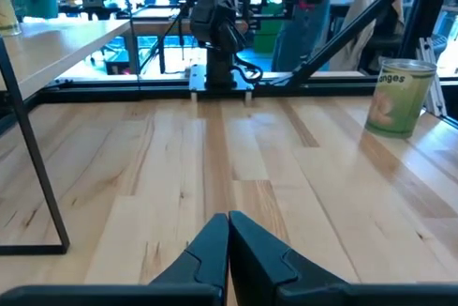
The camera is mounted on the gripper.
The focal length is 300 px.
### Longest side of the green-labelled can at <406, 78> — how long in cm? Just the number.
11

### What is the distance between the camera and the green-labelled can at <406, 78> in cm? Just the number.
40

